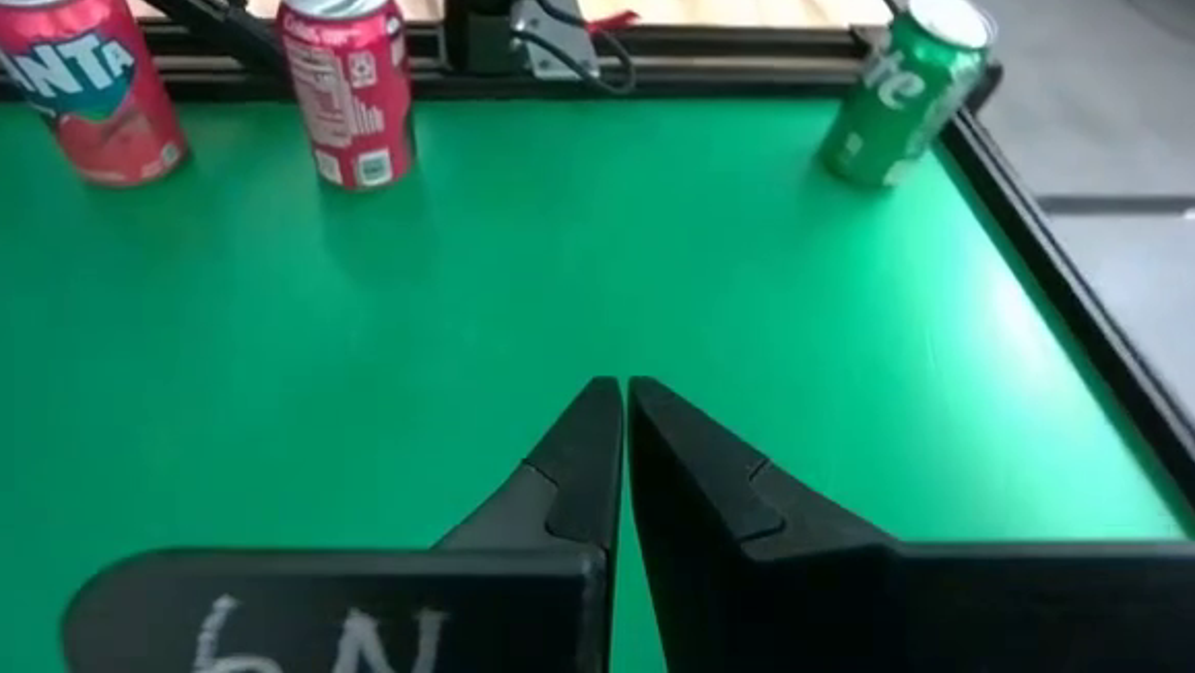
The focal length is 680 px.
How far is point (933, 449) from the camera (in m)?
0.371
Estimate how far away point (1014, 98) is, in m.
2.046
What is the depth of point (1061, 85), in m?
2.116
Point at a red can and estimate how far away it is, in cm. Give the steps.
Position in the image: (60, 25)
Opposite edges: (23, 93), (141, 34)
Apparent size = √((141 - 23)² + (93 - 34)²) = 132 px
Real size ≈ 6.5 cm
Depth = focal length × real size / apparent size = 680 × 6.5 / 132 = 33.5 cm
